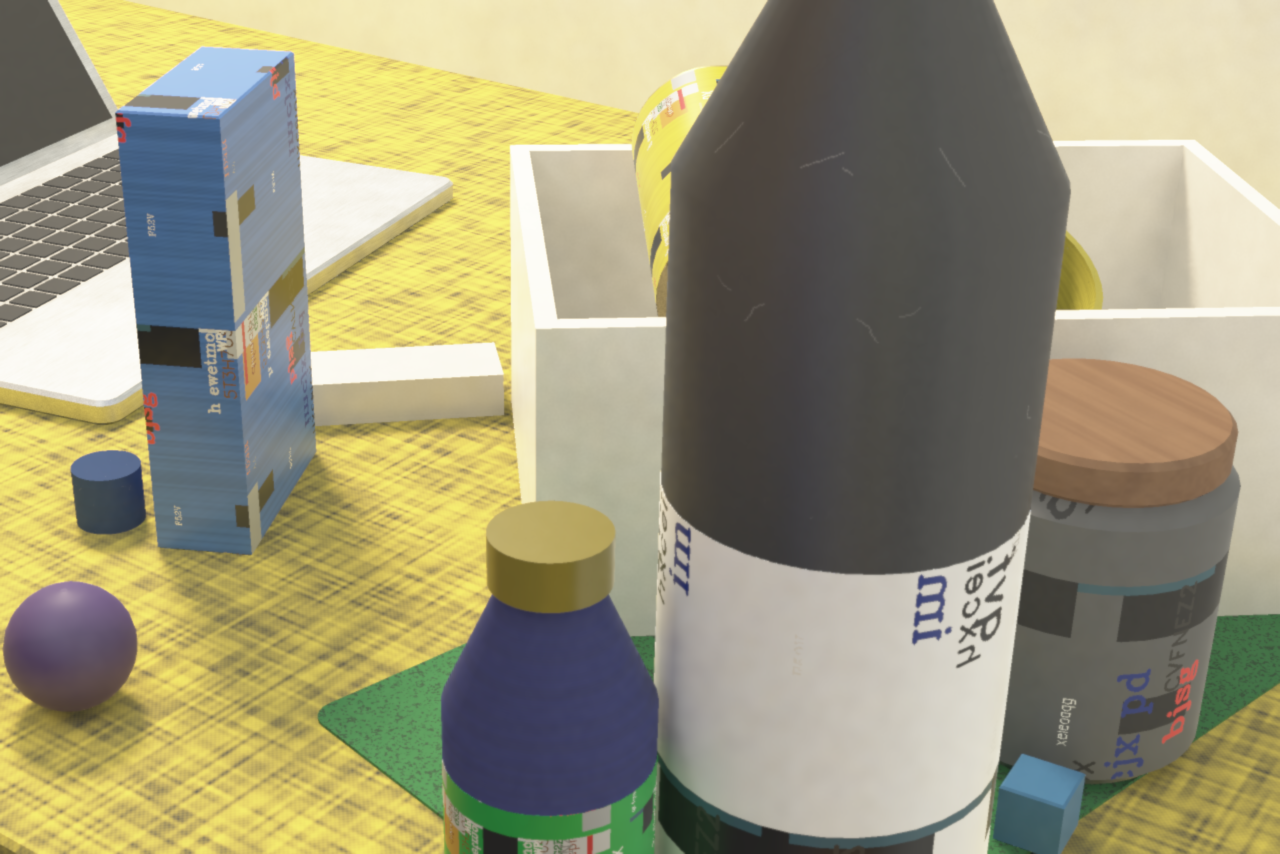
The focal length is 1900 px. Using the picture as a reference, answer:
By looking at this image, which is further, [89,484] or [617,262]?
[617,262]

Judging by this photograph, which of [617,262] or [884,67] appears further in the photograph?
[617,262]

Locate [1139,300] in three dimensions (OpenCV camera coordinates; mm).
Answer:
(225, -57, 859)

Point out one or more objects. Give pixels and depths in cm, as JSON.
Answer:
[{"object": "block", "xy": [407, 384], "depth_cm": 83.3}, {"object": "jar", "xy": [1120, 570], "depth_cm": 56.7}]

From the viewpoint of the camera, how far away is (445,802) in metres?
0.463

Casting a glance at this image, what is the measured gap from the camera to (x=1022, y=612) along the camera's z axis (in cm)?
58.3

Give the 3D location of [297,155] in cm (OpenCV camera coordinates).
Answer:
(-13.5, -10.7, 74.9)

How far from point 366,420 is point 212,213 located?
184 millimetres

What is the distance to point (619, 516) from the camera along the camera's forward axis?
0.660 m

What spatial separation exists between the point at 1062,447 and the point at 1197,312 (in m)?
0.118

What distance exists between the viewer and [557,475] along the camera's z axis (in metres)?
0.650

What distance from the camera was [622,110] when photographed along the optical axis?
4.208 feet

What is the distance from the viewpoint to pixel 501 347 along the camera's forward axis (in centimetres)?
91.6

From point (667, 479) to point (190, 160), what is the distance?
0.960ft

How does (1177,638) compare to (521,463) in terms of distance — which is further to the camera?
(521,463)

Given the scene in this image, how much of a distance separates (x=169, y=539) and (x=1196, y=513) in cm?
38.3

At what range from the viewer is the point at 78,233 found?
1.009m

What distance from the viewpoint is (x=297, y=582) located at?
71.2cm
